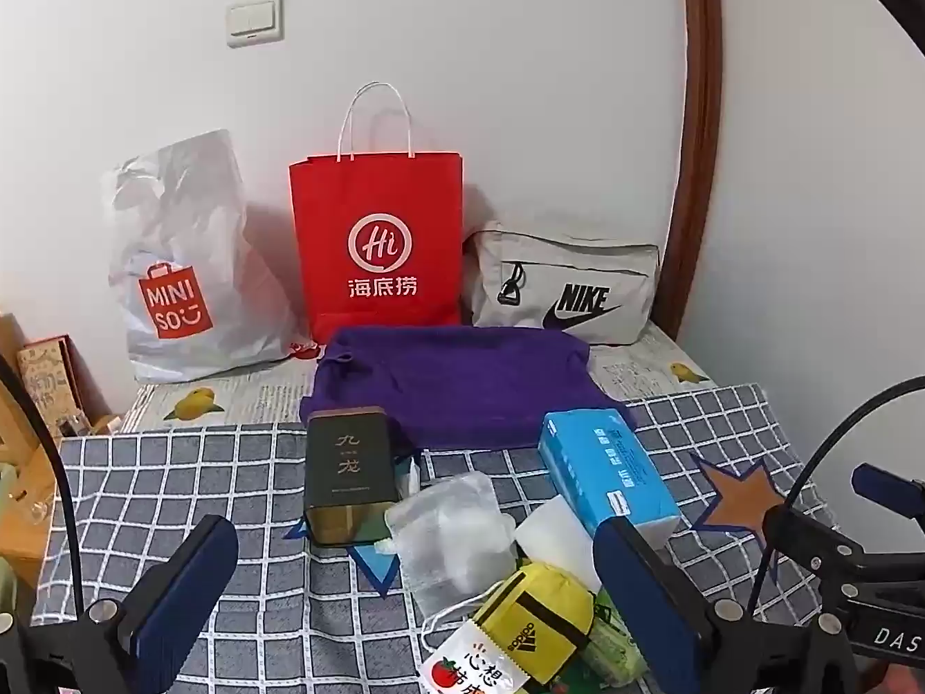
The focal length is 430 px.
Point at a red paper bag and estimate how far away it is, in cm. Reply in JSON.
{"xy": [379, 221], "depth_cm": 52.5}
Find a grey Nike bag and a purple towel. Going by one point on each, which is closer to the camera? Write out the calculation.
Grey Nike bag: at (590, 290), depth ≈ 59.7 cm
Purple towel: at (456, 387), depth ≈ 54.1 cm
Compare the depths: 54.1 < 59.7
Answer: purple towel
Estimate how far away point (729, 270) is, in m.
0.626
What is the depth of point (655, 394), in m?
0.547
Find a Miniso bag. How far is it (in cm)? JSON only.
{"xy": [202, 302], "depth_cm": 46.7}
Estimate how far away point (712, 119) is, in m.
0.530
